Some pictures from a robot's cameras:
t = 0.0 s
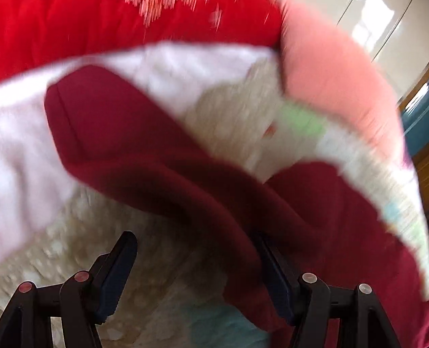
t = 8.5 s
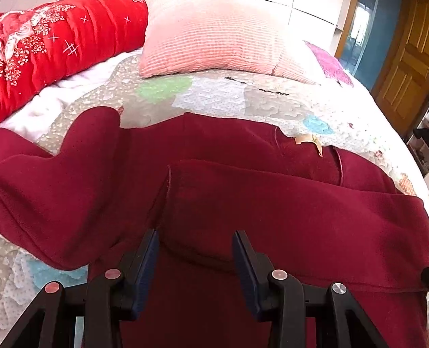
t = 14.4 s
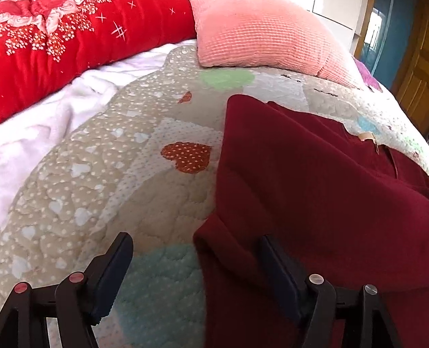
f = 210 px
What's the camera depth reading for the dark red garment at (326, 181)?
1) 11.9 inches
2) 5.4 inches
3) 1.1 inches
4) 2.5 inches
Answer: 2)
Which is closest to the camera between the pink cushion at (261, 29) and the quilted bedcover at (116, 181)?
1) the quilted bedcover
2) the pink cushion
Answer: 1)
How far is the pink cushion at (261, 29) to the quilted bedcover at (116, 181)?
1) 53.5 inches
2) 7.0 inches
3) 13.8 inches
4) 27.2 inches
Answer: 3)
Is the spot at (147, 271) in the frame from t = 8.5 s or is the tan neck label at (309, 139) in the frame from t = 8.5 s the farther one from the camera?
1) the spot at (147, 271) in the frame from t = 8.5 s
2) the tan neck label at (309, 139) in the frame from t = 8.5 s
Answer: 2)
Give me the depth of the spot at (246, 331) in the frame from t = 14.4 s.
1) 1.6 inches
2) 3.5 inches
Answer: 2)
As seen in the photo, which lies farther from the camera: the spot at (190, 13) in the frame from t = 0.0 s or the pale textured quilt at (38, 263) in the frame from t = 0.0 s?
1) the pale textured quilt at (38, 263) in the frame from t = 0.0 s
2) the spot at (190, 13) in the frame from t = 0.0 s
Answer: 2)
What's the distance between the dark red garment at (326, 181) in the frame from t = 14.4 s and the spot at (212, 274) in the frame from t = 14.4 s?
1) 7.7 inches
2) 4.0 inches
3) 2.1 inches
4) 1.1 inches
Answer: 2)
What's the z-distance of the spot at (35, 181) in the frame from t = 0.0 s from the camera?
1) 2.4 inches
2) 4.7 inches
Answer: 2)
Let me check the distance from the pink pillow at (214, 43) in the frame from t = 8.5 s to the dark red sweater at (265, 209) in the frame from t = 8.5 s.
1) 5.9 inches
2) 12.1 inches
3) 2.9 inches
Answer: 2)
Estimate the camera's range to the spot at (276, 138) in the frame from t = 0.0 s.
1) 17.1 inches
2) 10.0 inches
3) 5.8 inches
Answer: 2)
